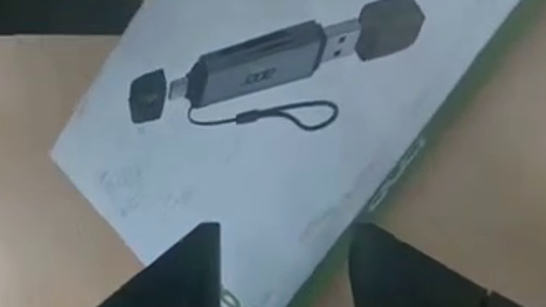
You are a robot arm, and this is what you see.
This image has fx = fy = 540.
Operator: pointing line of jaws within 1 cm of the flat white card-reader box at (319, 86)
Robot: Nope.
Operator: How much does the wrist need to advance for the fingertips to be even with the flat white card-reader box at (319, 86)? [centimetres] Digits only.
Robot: 3.1
